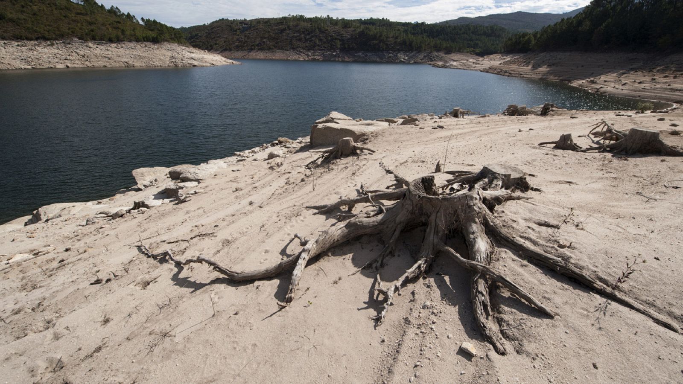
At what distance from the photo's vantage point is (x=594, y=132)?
42.0ft

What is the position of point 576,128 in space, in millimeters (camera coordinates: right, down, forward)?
(10825, -2915, 14445)

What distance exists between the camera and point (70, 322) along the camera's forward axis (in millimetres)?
5484

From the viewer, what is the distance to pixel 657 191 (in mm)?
6902

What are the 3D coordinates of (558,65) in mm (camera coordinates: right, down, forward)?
(43206, -25158, 62656)

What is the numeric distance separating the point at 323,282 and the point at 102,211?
11.0m

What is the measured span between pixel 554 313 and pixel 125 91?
5257cm

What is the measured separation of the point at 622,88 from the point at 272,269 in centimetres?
5370

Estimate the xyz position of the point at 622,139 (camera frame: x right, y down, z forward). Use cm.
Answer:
(895, -168, 1001)

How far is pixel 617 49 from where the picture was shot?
56031mm

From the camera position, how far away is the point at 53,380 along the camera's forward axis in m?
4.35

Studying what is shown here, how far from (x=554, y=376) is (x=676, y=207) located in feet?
16.9

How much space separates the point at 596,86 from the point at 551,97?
443 inches

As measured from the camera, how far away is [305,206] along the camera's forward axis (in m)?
8.45

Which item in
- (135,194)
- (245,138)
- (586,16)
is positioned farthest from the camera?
(586,16)

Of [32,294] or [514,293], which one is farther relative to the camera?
[32,294]

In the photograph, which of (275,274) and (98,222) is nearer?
(275,274)

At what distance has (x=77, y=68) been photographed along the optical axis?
71125mm

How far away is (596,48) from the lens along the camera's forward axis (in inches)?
2394

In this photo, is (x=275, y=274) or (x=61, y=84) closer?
(x=275, y=274)

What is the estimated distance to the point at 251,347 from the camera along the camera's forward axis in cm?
440

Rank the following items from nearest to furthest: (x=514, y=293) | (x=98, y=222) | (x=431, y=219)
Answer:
(x=514, y=293)
(x=431, y=219)
(x=98, y=222)

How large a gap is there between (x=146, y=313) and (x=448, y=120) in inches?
731
